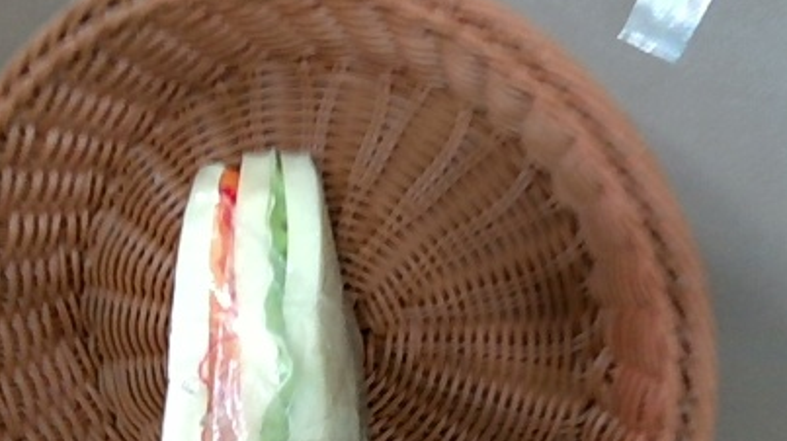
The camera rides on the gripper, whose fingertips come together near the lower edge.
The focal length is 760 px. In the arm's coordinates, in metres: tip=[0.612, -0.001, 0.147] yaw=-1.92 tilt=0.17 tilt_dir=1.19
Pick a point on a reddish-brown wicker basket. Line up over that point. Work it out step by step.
Reddish-brown wicker basket: pixel (520, 266)
Where the gripper would land: (480, 265)
Error right in the picture ≈ 0.015 m
Error up in the picture ≈ 0.000 m
Picture right, in the arm's axes = (cos(yaw), sin(yaw)) = (cos(-1.92), sin(-1.92)) = (-0.342, -0.940)
Picture up, in the arm's axes = (-sin(yaw), cos(yaw)) = (0.940, -0.342)
Move = error right × picture right + error up × picture up = 0.015 × (-0.342, -0.940) + 0.000 × (0.940, -0.342) = (-0.005, -0.014) m
Target = tip + move = (0.612, -0.001) + (-0.005, -0.014) = (0.607, -0.015) m
Distance to move = √((-0.005)² + (-0.014)²) = 0.015 m
Lined up before moving (within 0.02 m)? 0.015 < 0.02, so yes
